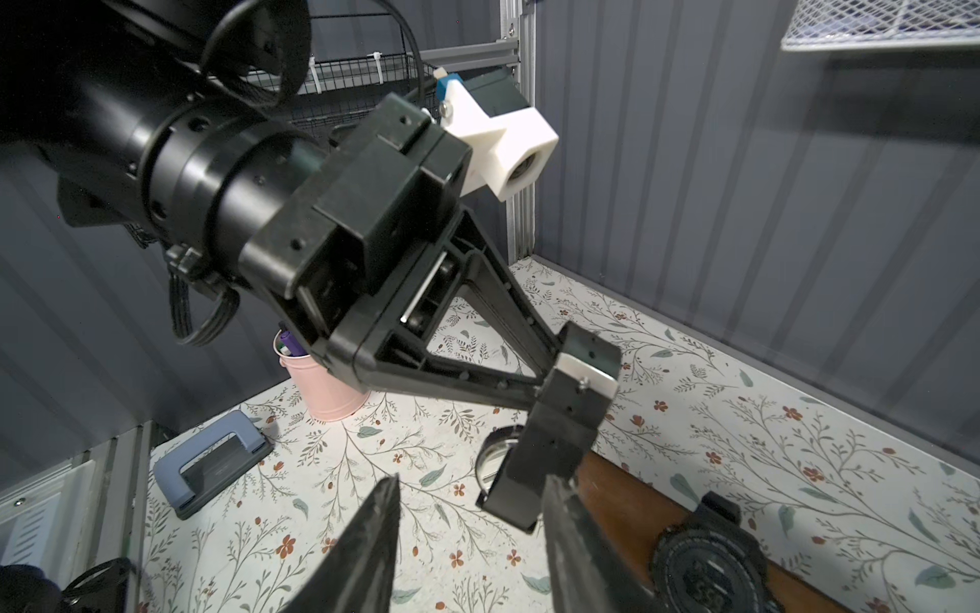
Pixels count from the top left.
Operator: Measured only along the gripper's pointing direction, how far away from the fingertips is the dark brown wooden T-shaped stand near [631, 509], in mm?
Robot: 73
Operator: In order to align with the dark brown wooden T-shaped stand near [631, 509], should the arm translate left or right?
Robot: right
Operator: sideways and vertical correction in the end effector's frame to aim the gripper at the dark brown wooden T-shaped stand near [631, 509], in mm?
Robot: right 94, down 112
